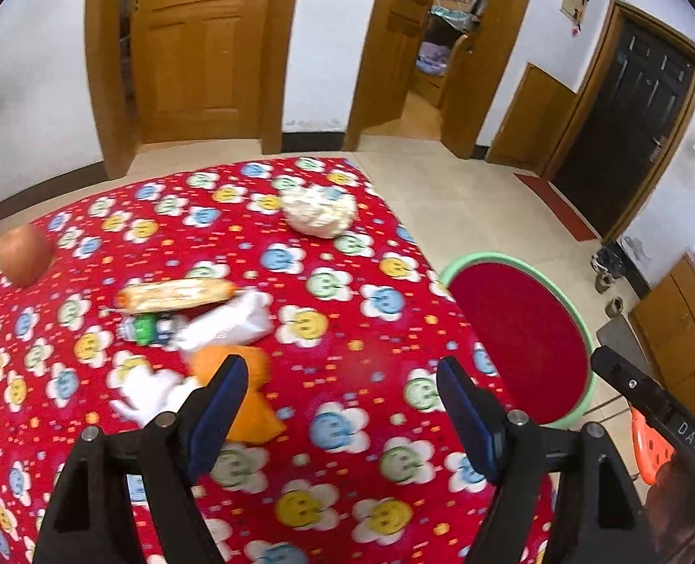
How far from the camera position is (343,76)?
119.7cm

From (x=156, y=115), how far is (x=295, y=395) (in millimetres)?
1826

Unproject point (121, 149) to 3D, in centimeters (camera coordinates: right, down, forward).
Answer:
(-121.1, -71.5, 111.7)

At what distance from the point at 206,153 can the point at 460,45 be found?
8.674 ft

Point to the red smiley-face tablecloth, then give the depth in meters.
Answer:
(376, 261), 0.285 meters

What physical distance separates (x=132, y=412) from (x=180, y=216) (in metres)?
0.216

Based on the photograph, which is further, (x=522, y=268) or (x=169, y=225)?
(x=522, y=268)

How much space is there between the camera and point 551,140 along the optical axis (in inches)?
73.30

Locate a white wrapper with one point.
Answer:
[234, 322]

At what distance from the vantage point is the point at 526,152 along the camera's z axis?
6.377 ft

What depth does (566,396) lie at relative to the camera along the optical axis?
0.252 meters

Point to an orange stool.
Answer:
(653, 449)

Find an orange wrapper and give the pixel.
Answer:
(252,395)

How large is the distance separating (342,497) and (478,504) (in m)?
0.101

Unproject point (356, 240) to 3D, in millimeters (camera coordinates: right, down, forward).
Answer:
(10, -42, 300)

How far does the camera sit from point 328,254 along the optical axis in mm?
279

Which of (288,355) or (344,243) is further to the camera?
(344,243)

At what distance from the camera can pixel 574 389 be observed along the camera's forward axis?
25.7 cm

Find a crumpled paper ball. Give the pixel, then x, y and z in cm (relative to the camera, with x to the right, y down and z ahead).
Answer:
(318, 210), at (-2.6, -6.4, 25.9)

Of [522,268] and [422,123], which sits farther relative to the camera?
[422,123]

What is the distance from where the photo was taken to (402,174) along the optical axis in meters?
1.526

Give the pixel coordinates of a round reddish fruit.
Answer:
(24, 261)

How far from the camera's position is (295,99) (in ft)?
4.040
